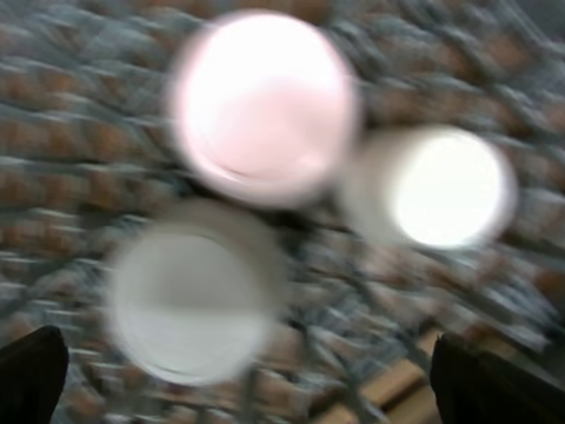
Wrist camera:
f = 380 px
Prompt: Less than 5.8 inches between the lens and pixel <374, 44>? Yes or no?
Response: no

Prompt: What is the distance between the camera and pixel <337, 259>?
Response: 11.4 inches

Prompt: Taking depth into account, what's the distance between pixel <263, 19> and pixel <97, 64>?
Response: 6.1 inches

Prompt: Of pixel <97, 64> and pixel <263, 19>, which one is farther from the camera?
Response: pixel <97, 64>

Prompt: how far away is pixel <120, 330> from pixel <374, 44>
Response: 10.0 inches

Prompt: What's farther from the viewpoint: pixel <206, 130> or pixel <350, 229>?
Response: pixel <350, 229>

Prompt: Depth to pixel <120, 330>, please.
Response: 8.3 inches

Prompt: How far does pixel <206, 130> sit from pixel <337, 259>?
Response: 5.6 inches

